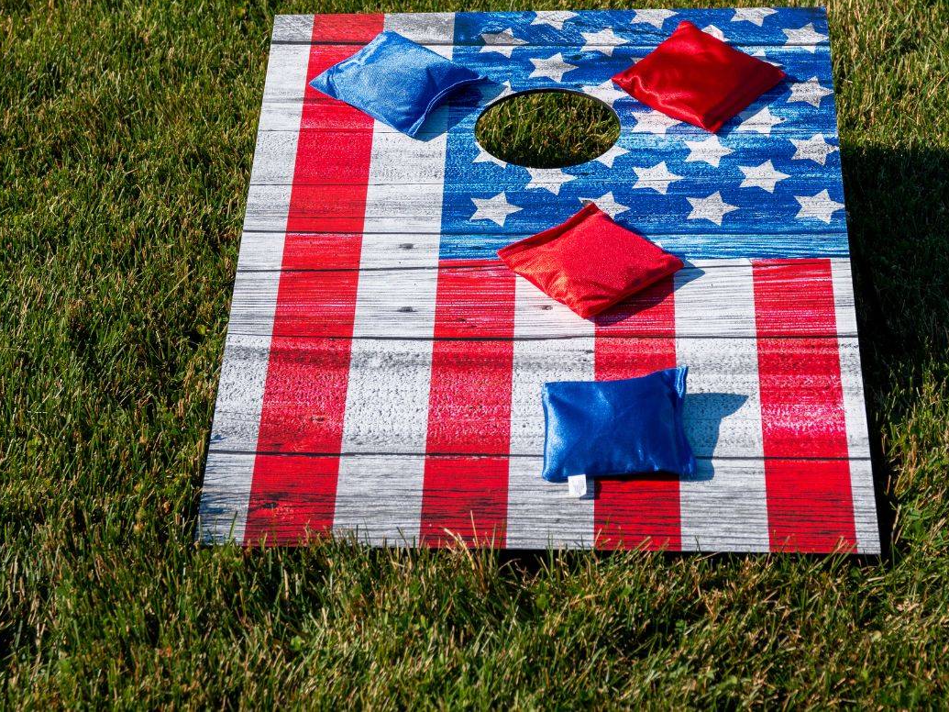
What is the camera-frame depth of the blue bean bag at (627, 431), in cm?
308.6
